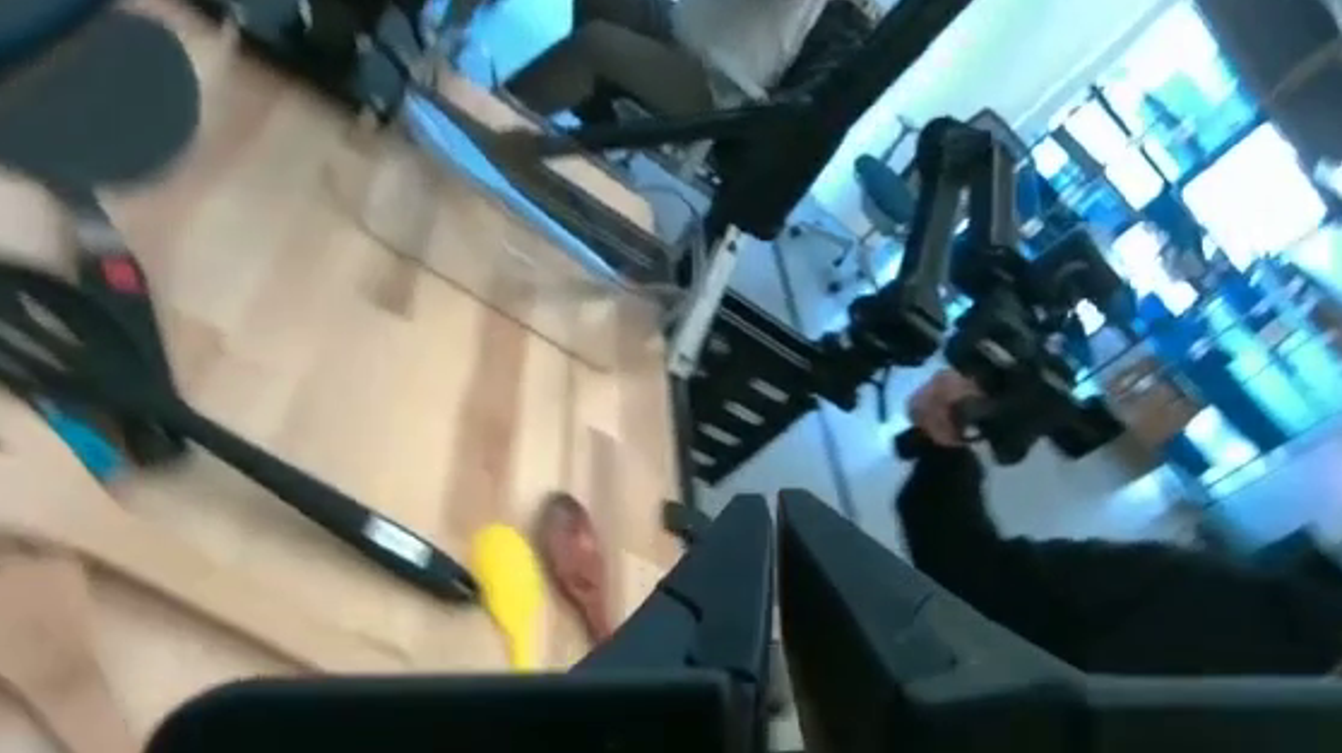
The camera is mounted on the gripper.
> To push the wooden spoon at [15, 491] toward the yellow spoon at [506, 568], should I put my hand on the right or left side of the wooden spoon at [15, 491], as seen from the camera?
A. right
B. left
B.
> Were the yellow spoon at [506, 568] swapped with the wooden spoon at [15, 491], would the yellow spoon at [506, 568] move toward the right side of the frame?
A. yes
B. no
B.
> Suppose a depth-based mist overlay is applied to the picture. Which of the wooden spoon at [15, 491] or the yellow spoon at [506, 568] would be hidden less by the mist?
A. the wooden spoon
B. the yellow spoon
A.
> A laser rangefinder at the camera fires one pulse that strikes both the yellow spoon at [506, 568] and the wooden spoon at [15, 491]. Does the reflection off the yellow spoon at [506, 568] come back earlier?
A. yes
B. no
B.
